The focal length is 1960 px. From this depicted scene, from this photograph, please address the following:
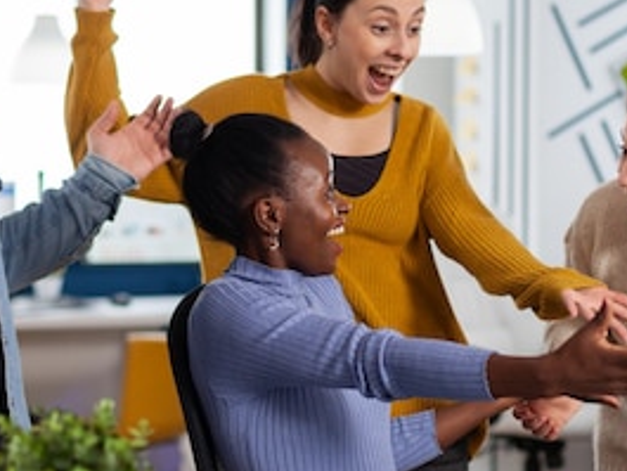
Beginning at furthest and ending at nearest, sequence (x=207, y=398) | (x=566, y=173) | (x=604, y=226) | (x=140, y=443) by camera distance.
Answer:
1. (x=566, y=173)
2. (x=604, y=226)
3. (x=207, y=398)
4. (x=140, y=443)

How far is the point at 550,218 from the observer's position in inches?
255

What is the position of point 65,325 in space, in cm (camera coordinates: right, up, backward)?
(-81, -29, -640)

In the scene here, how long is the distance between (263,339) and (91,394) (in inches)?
170

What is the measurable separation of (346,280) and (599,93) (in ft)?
11.7

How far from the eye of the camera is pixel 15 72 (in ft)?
20.7

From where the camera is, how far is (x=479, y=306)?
6.55 metres

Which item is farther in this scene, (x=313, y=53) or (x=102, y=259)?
(x=102, y=259)

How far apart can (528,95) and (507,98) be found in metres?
0.16

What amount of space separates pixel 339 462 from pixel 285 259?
0.27 meters

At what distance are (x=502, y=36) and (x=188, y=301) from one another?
4270mm

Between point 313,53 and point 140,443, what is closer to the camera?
point 140,443

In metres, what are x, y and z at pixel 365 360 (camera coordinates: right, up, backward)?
(0.06, -0.15, -2.31)

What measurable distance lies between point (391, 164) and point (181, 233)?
4334 millimetres

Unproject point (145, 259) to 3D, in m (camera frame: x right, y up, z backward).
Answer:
(-0.63, -0.09, -7.40)

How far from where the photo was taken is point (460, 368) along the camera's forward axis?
7.47 feet

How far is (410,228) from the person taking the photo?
3.16 m

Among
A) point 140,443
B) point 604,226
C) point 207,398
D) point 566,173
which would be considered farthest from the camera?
point 566,173

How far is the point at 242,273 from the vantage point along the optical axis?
2539mm

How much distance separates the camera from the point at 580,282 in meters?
2.94

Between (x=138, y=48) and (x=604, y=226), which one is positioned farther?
(x=138, y=48)

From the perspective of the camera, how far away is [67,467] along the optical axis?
1.82m

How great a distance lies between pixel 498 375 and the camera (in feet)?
7.42
